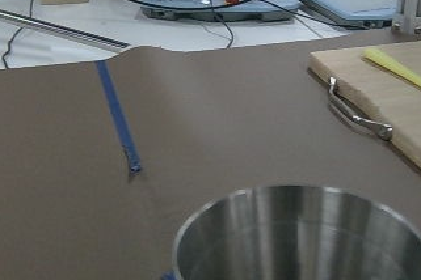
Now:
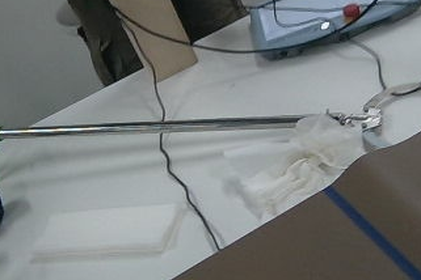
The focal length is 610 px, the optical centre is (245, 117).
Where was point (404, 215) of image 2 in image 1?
[144, 87]
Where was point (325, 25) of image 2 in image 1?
[206, 1]
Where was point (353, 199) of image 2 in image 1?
[114, 71]
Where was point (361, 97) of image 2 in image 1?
hidden
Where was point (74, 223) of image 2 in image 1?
out of view
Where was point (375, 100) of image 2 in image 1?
hidden
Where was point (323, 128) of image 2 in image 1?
hidden
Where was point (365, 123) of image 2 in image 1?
hidden
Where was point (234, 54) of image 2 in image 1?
out of view
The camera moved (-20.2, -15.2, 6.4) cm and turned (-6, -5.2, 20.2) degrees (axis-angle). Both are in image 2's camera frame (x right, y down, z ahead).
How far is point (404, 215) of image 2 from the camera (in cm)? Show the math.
Match in image 1: (144, 87)
Lens distortion: small
Corrected for the turn = (144, 87) rotated by (6, 5.2, -20.2) degrees = (183, 52)
Parallax in x = 183 - 404 = -221 px
Pixels from centre = 183 - 245 = -62 px
Depth = (focal length × move right - pixels from centre × move ahead) / parallax = (610 × (-20.2) - (-62) × 6.4) / (-221) = (-12322 - (-396.8)) / (-221) = -11925.2 / (-221) = 54.0 cm
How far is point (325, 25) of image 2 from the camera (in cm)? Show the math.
Match in image 1: (206, 1)
Lens distortion: small
Corrected for the turn = (206, 1) rotated by (6, 5.2, -20.2) degrees = (210, -53)
Parallax in x = 210 - 325 = -115 px
Pixels from centre = 210 - 245 = -35 px
Depth = (focal length × move right - pixels from centre × move ahead) / parallax = (610 × (-20.2) - (-35) × 6.4) / (-115) = (-12322 - (-224)) / (-115) = -12098 / (-115) = 105.2 cm
